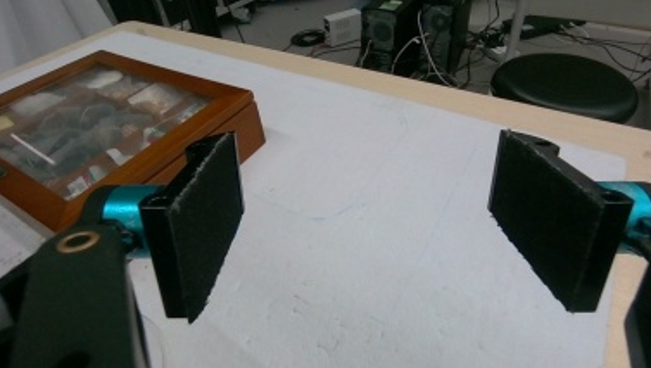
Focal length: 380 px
| the box at <101, 125> distance from viewpoint | 363 millimetres |
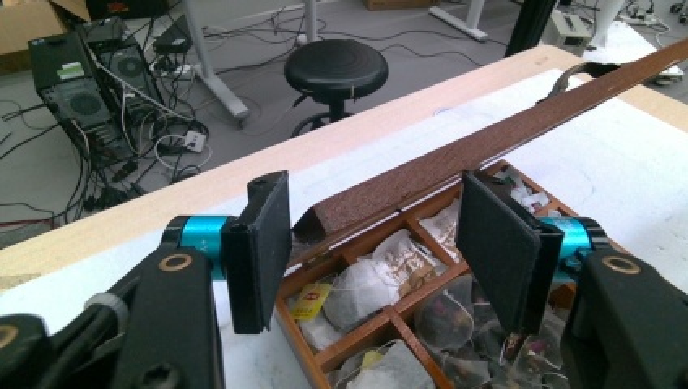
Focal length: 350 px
| the point at <651, 156> distance from viewpoint | 438 millimetres |
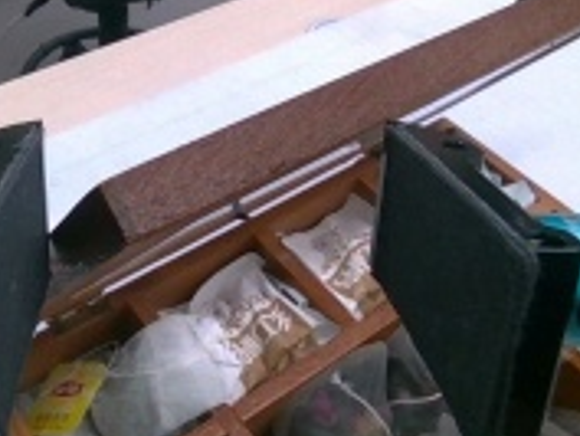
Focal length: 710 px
| the point at <378, 27> distance from viewpoint | 518 millimetres |
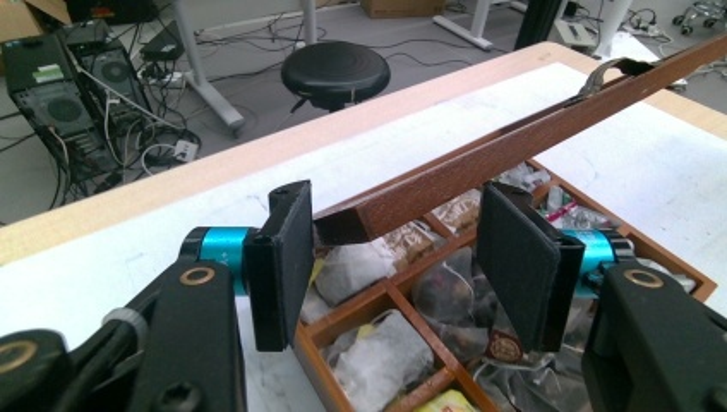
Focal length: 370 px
| the point at <443, 115> distance from viewpoint | 478 millimetres |
